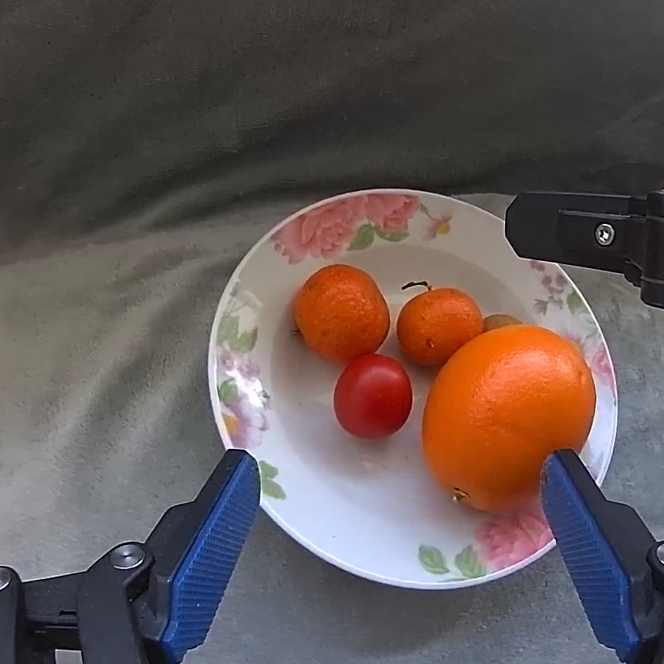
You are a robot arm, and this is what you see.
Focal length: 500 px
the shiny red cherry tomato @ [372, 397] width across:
3 cm.
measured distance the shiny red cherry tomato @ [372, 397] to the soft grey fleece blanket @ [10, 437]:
16 cm.
